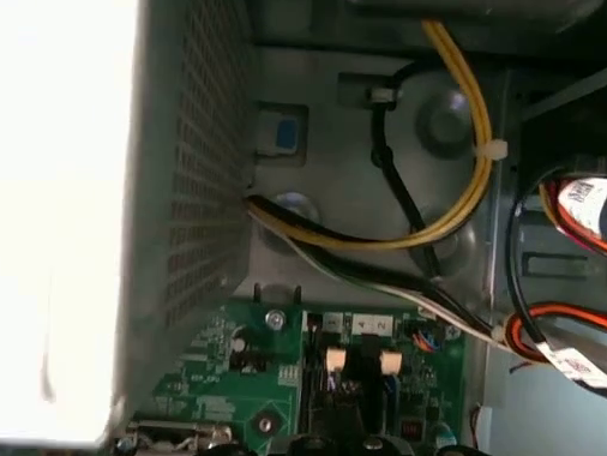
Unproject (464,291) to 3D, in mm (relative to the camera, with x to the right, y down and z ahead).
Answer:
(71, 28, 208)

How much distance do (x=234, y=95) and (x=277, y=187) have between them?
0.080 m

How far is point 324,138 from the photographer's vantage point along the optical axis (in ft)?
0.673

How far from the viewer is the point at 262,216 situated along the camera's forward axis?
0.179m

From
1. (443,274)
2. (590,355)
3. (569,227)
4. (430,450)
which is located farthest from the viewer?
(443,274)

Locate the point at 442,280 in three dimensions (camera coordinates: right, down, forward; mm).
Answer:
(58, 22, 200)

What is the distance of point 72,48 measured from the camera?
0.050m

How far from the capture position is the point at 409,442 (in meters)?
0.189

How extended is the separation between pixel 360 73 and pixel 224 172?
0.108 metres

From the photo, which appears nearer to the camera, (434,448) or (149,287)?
(149,287)

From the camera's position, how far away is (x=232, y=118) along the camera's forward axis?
0.128 meters

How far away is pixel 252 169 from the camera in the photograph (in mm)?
195

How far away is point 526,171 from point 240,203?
11.8 cm

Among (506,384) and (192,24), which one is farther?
(506,384)

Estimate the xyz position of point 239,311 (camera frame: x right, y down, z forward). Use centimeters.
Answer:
(-2.6, 3.4, 19.5)

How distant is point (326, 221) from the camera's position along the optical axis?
20.6 centimetres

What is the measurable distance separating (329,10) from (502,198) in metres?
0.107

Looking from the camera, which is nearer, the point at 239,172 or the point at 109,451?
the point at 239,172

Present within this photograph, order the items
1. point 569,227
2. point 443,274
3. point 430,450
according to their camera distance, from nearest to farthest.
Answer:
point 569,227
point 430,450
point 443,274

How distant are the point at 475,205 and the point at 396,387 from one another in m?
0.079

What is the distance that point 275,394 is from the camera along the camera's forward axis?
0.642 feet

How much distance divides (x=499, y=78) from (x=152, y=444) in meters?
0.210

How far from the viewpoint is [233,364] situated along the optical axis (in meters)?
0.193
